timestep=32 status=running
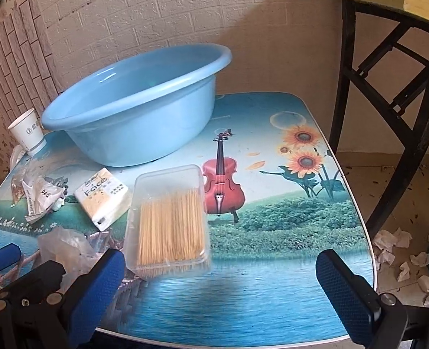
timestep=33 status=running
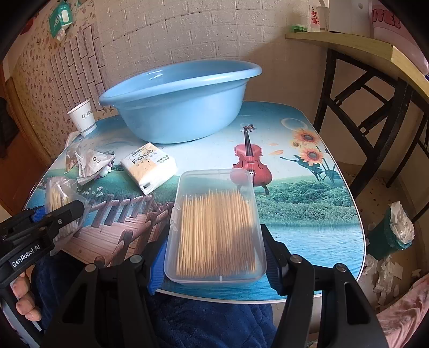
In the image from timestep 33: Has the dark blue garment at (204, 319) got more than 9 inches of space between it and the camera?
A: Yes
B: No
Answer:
B: No
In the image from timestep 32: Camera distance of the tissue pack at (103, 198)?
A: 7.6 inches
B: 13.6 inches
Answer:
A: 7.6 inches
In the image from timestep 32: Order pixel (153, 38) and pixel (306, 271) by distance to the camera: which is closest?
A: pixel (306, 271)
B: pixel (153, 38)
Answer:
A: pixel (306, 271)
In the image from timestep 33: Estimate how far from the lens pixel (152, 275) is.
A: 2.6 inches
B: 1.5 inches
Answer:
A: 2.6 inches
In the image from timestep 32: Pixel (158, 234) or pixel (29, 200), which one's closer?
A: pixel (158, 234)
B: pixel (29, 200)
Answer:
A: pixel (158, 234)
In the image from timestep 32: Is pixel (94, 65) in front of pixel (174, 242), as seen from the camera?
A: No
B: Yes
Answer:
A: No
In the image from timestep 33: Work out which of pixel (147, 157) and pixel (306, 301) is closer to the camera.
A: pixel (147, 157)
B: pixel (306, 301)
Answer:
B: pixel (306, 301)
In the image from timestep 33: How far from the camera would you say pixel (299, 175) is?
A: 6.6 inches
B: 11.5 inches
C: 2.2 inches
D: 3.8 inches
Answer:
A: 6.6 inches
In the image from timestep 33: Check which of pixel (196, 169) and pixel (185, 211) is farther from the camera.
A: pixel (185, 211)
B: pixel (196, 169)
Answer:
B: pixel (196, 169)
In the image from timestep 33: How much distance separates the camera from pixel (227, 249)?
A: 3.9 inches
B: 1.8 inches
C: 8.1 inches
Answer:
A: 3.9 inches
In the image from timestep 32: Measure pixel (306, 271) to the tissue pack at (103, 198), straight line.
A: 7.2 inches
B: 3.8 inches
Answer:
A: 7.2 inches
